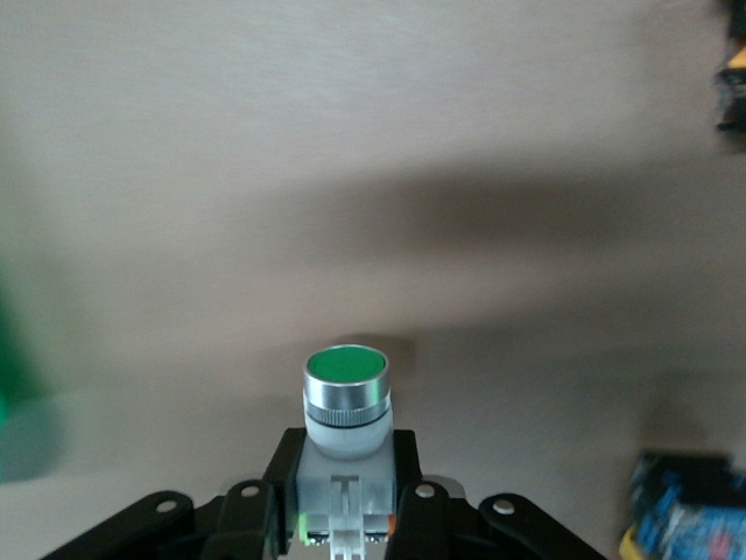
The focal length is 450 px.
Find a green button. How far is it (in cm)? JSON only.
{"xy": [338, 364], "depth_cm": 14.6}
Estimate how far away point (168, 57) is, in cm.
14.3
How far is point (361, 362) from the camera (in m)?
0.147
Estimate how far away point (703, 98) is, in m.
0.134
